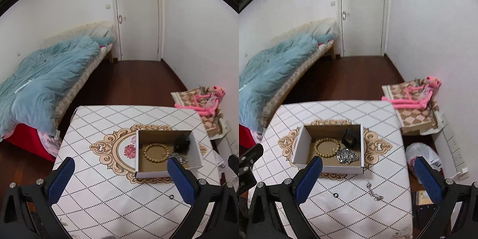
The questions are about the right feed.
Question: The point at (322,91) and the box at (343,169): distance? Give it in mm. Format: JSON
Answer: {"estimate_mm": 1237}

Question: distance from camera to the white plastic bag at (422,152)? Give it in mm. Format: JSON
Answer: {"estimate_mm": 610}

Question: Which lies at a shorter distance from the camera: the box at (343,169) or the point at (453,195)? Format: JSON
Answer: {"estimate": "point at (453,195)"}

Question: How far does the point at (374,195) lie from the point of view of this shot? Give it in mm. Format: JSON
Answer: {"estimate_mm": 240}

